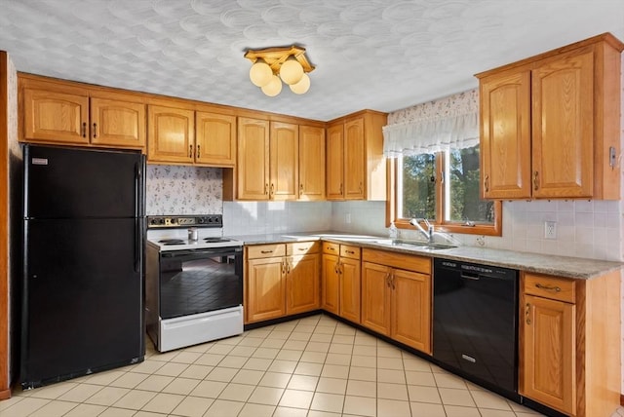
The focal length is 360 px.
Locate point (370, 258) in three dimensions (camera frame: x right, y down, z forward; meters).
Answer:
(0.55, 0.48, 3.37)

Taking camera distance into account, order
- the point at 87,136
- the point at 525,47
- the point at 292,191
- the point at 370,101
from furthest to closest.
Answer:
the point at 292,191 → the point at 370,101 → the point at 87,136 → the point at 525,47

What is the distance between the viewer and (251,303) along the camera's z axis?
3564 millimetres

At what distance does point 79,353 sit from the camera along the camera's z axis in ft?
8.57

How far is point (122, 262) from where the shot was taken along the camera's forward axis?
277 centimetres

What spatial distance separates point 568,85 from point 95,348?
374 cm

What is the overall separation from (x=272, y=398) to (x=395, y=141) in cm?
270

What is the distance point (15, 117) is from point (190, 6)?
1.83m

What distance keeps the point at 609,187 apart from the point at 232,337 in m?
3.16

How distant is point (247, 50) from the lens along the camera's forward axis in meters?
2.31

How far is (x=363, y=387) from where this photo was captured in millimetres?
2473

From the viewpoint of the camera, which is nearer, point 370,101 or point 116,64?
point 116,64

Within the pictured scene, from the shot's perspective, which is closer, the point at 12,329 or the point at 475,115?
the point at 12,329

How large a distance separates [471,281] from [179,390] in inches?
84.8

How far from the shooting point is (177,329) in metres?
3.09

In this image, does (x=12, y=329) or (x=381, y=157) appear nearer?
(x=12, y=329)

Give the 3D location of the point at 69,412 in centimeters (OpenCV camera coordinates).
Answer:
(-149, 126, 219)

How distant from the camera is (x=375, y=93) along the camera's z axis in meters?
3.23

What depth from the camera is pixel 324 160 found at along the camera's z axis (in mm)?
4406

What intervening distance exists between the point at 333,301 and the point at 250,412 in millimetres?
1803

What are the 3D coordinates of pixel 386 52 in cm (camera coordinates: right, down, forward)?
(49, -103, 234)

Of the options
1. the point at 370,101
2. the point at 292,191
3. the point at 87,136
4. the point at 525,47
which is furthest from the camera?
the point at 292,191

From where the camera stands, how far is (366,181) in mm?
3854
